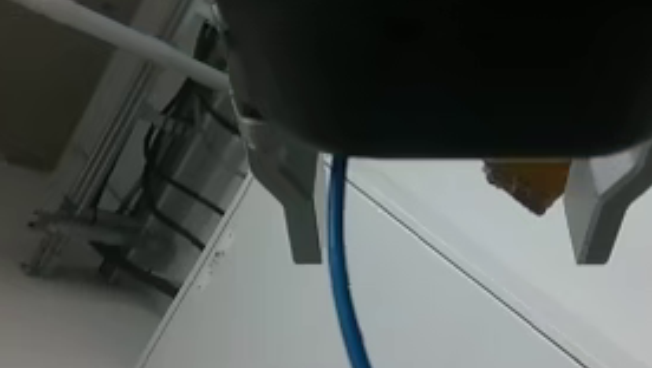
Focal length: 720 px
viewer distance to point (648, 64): 8 centimeters
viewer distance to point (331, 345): 136 centimeters
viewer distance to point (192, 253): 197 centimeters
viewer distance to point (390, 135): 9 centimeters
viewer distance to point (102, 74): 247 centimeters
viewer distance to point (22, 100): 235 centimeters
